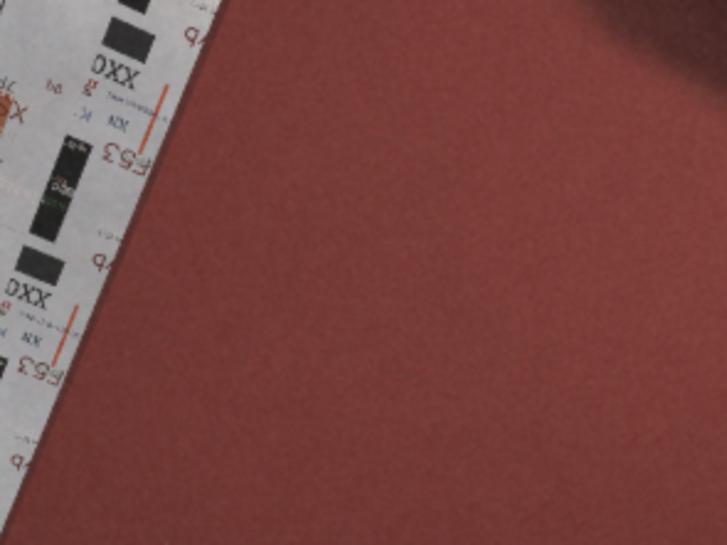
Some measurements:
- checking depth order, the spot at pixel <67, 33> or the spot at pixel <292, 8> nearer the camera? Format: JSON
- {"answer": "spot at pixel <292, 8>"}
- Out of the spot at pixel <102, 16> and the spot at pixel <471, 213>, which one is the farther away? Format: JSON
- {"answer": "spot at pixel <102, 16>"}
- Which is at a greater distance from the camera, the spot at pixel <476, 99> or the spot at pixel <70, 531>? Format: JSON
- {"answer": "spot at pixel <70, 531>"}
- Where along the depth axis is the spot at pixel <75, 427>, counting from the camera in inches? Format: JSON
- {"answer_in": 10.3}
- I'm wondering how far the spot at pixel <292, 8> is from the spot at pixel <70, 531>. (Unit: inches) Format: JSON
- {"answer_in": 5.2}
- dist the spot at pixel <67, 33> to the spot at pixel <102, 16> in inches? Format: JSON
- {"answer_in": 1.6}
